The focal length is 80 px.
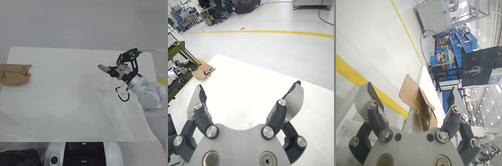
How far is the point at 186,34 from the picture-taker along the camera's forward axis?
3662 millimetres

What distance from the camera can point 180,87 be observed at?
0.80 metres

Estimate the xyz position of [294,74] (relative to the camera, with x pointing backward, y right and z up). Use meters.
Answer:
(-1.079, 0.589, 0.113)

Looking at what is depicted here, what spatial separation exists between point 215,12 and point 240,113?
4.47m

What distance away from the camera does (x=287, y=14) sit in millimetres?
2081

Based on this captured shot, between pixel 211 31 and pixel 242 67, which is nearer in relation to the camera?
pixel 242 67

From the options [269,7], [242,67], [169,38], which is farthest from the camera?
[269,7]

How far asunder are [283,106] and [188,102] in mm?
604

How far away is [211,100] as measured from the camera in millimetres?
426

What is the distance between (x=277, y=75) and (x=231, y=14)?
16.788 feet

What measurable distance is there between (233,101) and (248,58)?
124.4 cm

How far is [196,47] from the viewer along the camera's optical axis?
2405 mm

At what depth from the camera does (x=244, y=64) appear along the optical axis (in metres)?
0.51

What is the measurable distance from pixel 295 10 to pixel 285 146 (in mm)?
3356

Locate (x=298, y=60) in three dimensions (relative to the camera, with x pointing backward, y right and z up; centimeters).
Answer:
(-118.0, 71.7, 34.1)

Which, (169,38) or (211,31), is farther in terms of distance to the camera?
(211,31)

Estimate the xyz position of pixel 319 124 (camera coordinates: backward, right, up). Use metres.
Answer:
(-0.270, 0.241, -0.145)

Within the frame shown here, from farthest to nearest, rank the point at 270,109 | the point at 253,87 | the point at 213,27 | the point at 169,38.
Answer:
the point at 213,27
the point at 169,38
the point at 253,87
the point at 270,109

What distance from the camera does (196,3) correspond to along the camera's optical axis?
105.10 inches

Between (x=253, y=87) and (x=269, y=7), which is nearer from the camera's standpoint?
(x=253, y=87)

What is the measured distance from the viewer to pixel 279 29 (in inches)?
69.39

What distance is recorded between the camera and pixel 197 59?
1962 millimetres

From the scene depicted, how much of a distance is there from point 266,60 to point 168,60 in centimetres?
133.2
